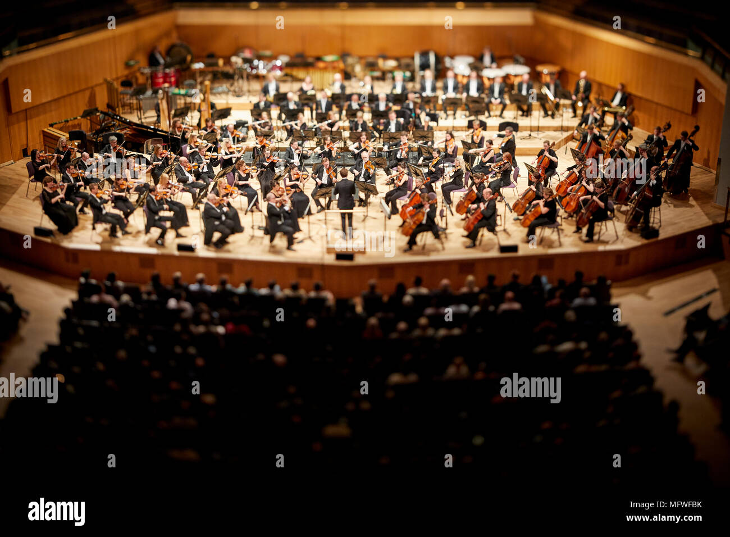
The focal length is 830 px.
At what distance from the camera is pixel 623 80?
19688mm

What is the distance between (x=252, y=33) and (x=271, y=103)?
20.4ft

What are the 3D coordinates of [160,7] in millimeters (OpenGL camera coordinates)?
(-5597, 7132, -22812)

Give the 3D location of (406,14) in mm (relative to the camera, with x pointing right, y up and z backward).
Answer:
(1178, 7152, -23484)

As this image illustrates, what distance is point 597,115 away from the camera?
693 inches

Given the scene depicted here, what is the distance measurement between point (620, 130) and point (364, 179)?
234 inches

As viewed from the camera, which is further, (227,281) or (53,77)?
(53,77)

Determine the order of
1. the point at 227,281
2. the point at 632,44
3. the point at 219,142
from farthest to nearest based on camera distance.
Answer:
the point at 632,44 > the point at 219,142 > the point at 227,281

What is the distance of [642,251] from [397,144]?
5014 mm

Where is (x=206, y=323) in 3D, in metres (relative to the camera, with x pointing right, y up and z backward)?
(-1.93, -0.67, -10.16)

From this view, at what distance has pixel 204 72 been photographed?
22250 millimetres

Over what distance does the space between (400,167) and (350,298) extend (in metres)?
4.07

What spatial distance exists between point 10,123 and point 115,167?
13.7ft

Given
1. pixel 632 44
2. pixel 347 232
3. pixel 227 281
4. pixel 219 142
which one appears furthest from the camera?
pixel 632 44

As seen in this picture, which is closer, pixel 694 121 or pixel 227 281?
pixel 227 281

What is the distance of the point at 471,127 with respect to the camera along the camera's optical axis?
17.2 m

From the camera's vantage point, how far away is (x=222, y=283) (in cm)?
1072

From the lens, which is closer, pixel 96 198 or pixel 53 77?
pixel 96 198

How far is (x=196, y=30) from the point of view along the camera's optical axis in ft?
77.0

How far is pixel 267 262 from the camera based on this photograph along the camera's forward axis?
12.5m

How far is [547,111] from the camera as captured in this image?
65.4 feet

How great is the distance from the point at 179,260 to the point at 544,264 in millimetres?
5587

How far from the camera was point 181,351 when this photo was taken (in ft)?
31.9
